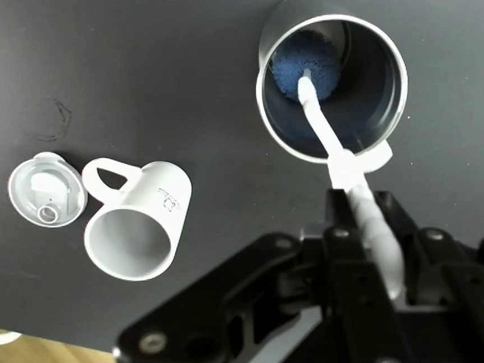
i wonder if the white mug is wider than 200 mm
No
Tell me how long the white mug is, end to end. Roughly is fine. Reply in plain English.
The overall length of the white mug works out to 126 mm.
